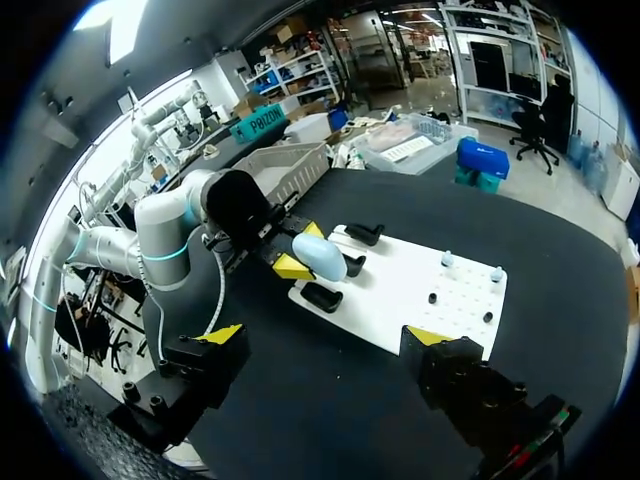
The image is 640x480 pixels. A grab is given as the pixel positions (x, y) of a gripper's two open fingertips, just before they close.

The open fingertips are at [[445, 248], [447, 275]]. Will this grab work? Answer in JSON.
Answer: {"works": true}

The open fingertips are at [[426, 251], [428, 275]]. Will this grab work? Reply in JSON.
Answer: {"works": false, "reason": "misses"}

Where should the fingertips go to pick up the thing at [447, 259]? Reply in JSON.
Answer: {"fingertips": [[444, 248], [448, 276]]}

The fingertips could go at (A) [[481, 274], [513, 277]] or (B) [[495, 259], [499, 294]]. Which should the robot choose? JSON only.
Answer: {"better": "B", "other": "slips"}

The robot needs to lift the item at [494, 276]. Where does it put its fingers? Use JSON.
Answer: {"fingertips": [[491, 259], [503, 292]]}

